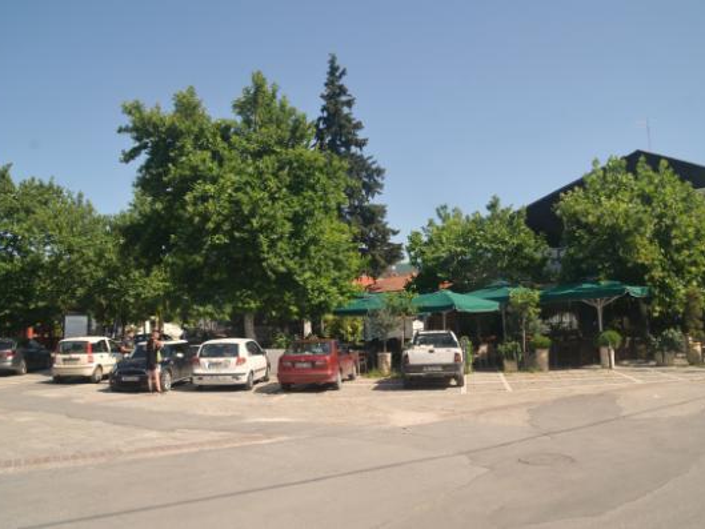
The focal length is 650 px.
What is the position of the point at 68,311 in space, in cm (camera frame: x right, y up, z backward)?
(-1539, -253, -3559)

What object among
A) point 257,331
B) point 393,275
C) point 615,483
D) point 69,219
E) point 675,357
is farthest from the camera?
point 393,275

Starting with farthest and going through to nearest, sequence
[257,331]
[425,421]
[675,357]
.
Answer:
1. [257,331]
2. [675,357]
3. [425,421]

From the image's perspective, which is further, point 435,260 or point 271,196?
point 435,260

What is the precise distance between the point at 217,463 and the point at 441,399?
8.18 m

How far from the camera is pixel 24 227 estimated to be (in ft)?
111

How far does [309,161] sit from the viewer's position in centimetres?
2406

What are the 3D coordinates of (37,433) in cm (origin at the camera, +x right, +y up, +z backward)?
(-564, -304, -1178)

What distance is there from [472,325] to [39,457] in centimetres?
2503

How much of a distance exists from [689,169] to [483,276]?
12078 mm

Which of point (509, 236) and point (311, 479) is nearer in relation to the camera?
point (311, 479)

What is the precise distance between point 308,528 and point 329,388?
13.3m

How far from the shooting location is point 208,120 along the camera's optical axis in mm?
25963

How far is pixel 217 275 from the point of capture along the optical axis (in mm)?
23291

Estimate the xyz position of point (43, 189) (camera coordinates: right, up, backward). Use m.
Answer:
(-17.81, 4.30, -37.82)

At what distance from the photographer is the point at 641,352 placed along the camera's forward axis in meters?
24.1

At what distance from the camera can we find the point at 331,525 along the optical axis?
19.6 ft

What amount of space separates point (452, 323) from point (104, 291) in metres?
18.2

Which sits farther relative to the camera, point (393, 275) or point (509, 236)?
point (393, 275)

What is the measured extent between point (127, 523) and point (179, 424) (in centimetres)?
672

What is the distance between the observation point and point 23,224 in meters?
34.3

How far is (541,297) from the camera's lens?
23.2 m

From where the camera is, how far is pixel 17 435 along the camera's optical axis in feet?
38.2
